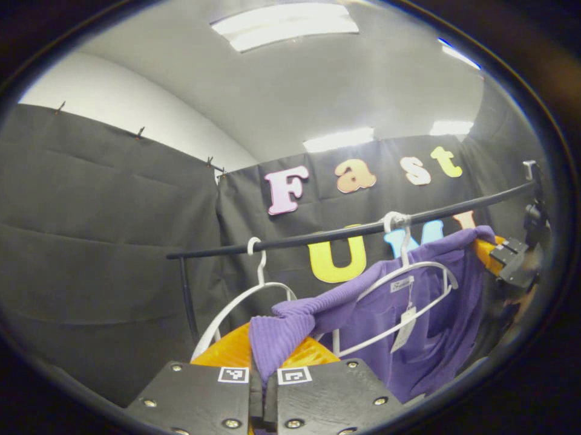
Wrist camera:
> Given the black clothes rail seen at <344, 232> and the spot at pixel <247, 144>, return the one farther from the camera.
the spot at pixel <247, 144>
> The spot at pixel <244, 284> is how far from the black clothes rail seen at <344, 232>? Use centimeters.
88.6 cm
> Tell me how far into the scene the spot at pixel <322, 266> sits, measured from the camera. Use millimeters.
954 mm
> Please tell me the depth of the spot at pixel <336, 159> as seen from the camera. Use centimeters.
116.1 cm
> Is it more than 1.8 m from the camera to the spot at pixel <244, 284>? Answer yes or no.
no
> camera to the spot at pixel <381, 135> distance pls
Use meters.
2.540 m
